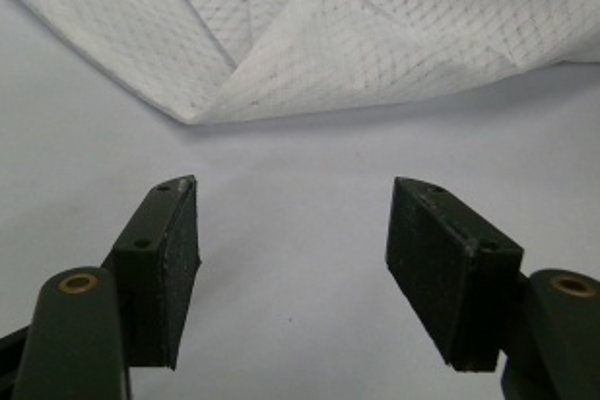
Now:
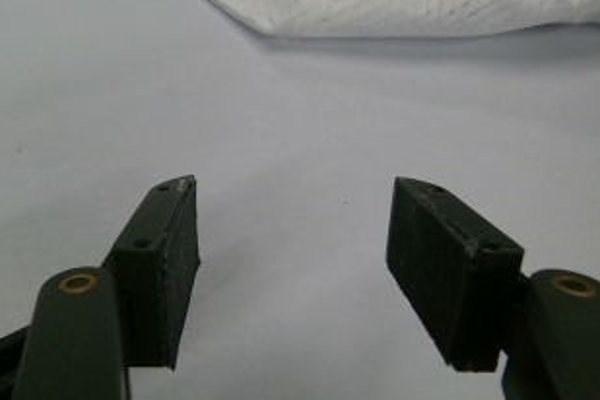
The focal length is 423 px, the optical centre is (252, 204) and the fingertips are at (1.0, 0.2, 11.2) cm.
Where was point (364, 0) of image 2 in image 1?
[295, 79]
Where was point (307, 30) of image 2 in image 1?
[234, 115]
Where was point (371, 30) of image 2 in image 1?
[307, 109]
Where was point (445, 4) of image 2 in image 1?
[385, 75]
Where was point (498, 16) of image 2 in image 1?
[442, 82]
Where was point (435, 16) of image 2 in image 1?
[375, 89]
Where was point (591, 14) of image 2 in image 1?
[539, 66]
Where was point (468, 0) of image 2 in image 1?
[410, 69]
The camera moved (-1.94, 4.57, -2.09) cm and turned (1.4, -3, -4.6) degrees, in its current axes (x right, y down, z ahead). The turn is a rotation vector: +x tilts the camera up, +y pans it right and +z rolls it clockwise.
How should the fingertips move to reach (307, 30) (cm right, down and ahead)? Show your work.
Match in image 1: (234, 115)
Lens distortion: small
Corrected for the turn = (234, 115) rotated by (-1.4, 3, 4.6) degrees = (263, 126)
Disparity in y = 126 - 30 = 96 px
Pixels from centre = 126 - 204 = -78 px
Depth = (focal length · move down - pixels from centre · move ahead) / disparity = (423 · 4.57 - (-78) · (-2.09)) / 96 = (1933.11 - 163.02) / 96 = 1770.09 / 96 = 18.4 cm
Right of the camera = (x - centre x) · depth / focal length = (307 - 252) · 18.4 / 423 = 2.4 cm
Down from the camera = (y - centre y) · depth / focal length = (30 - 204) · 18.4 / 423 = -7.6 cm
From the fingertips = (right, down, depth) - fingertips = (2.4, -7.6, 18.4) - (1.0, 0.2, 11.2) = (1.4, -7.8, 7.2) cm
Would closing now pinch that exact spot? no
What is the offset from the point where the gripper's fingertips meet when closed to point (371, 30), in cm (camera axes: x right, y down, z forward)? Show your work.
Match in image 1: (307, 109)
Lens distortion: small
Corrected for the turn = (307, 109) rotated by (-1.4, 3, 4.6) degrees = (336, 125)
Disparity in y = 125 - 30 = 95 px
Pixels from centre = 125 - 204 = -79 px
Depth = (focal length · move down - pixels from centre · move ahead) / disparity = (423 · 4.57 - (-79) · (-2.09)) / 95 = (1933.11 - 165.11) / 95 = 1768 / 95 = 18.6 cm
Right of the camera = (x - centre x) · depth / focal length = (371 - 252) · 18.6 / 423 = 5.2 cm
Down from the camera = (y - centre y) · depth / focal length = (30 - 204) · 18.6 / 423 = -7.7 cm
From the fingertips = (right, down, depth) - fingertips = (5.2, -7.7, 18.6) - (1.0, 0.2, 11.2) = (4.2, -7.9, 7.4) cm
Would closing now pinch that exact spot? no
